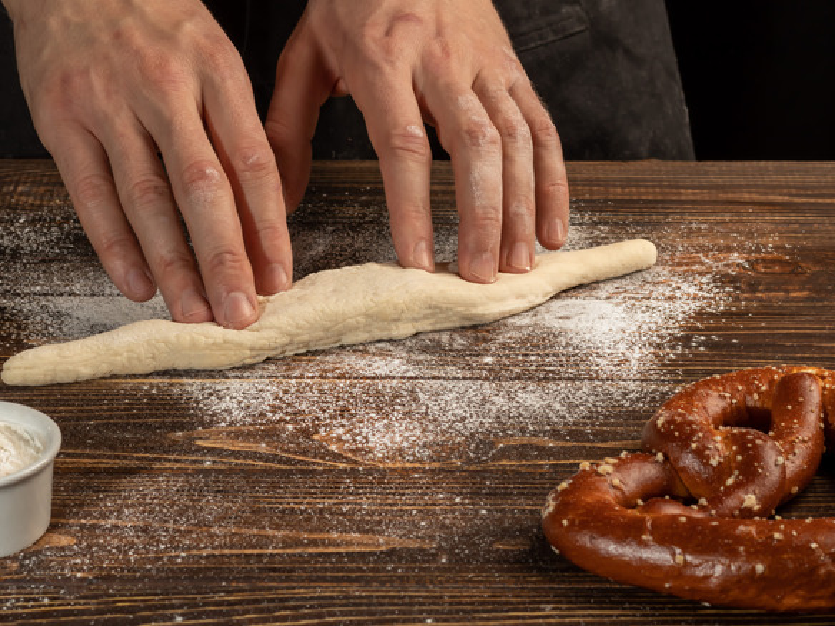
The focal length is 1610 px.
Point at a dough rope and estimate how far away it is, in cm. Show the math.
Pixel: (329, 319)
Edges: (3, 376), (655, 256)
Size in pixels = √((655 - 3)² + (376 - 256)²) = 663 px
Real size ≈ 34.3 cm
Depth = focal length · real size / size in pixels = 1610 · 34.3 / 663 = 83.3 cm
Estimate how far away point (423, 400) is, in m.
0.783
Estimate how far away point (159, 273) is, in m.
0.823
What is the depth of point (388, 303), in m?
0.834
